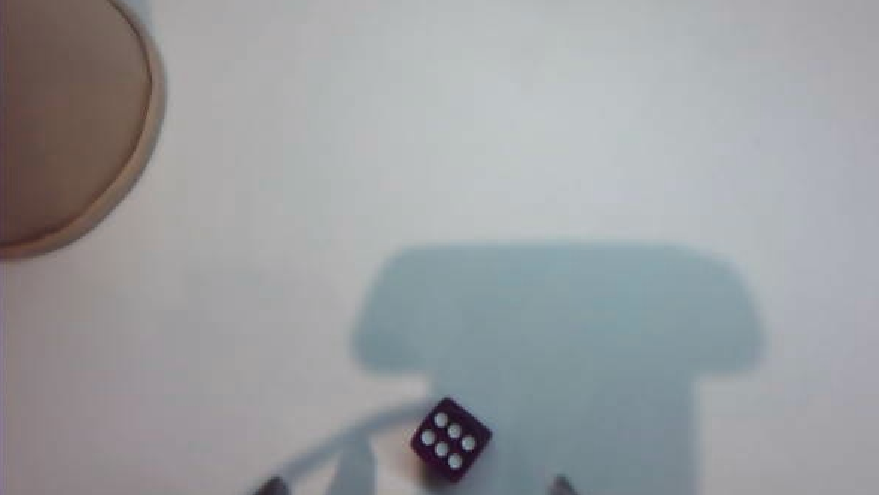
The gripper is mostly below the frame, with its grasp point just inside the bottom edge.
### How far left or right of the fingertips is the six-showing purple die (millimetres)? Roughly is fine. Number only. Positive means left.
-2

